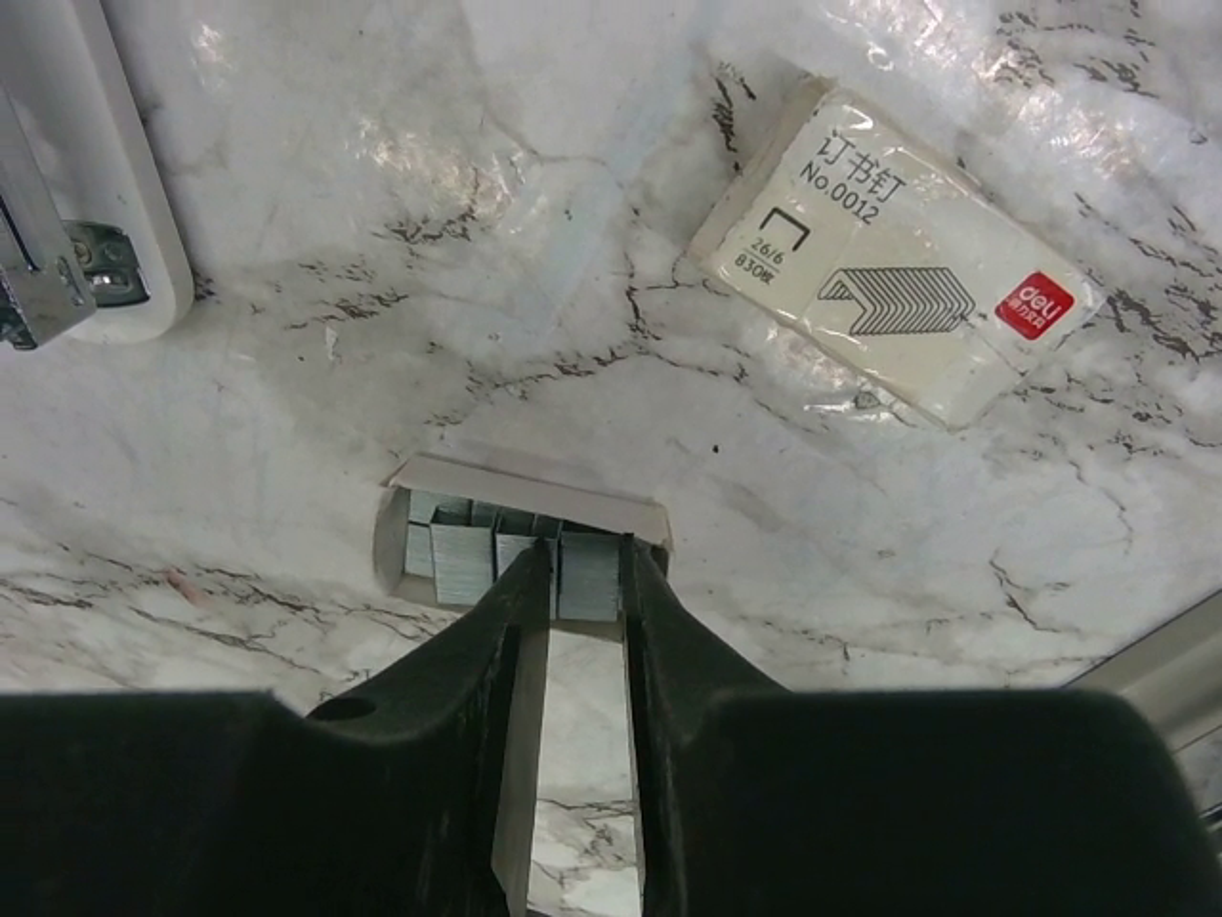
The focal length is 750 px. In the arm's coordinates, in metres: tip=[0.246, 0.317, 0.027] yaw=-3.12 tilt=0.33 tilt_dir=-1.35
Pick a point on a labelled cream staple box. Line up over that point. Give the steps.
Labelled cream staple box: at (863, 239)
Where the gripper would land: (587, 551)
Offset right in the image ≈ 0.042 m
Offset up in the image ≈ 0.065 m
Image right, in the arm's axes = (cos(yaw), sin(yaw)) = (cos(-3.12), sin(-3.12)) = (-1.000, -0.022)
Image up, in the arm's axes = (-sin(yaw), cos(yaw)) = (0.022, -1.000)
Move = offset right × image right + offset up × image up = 0.042 × (-1.000, -0.022) + 0.065 × (0.022, -1.000) = (-0.041, -0.066) m
Goal = tip + move = (0.246, 0.317) + (-0.041, -0.066) = (0.205, 0.251) m
Length of the move = √((-0.041)² + (-0.066)²) = 0.078 m
Lined up already (within 0.02 m)? 0.078 ≥ 0.02, so no
